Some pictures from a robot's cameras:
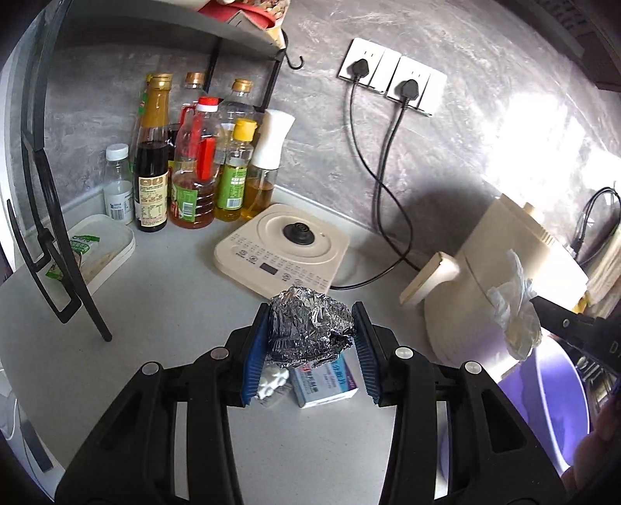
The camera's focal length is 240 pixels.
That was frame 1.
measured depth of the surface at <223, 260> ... 31cm
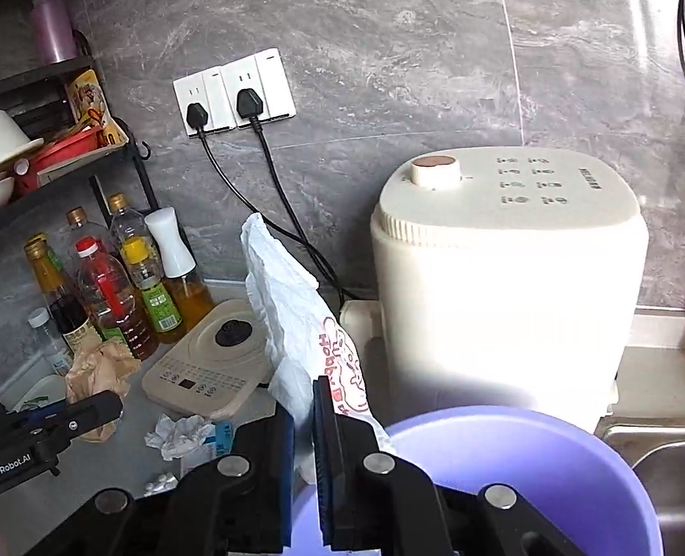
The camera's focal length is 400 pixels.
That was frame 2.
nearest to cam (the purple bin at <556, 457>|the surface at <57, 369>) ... The purple bin at <556, 457>
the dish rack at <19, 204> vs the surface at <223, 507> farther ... The dish rack at <19, 204>
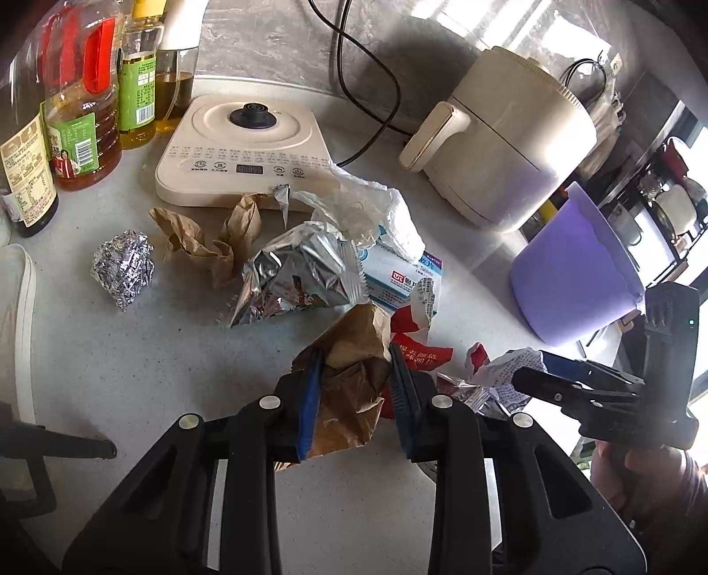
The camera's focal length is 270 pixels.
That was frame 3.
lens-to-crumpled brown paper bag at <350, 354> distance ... 11cm
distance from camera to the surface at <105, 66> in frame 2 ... 50cm
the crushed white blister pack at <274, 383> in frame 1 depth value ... 21cm
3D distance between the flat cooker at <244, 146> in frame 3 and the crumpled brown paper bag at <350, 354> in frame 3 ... 22cm
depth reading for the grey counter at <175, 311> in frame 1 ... 25cm
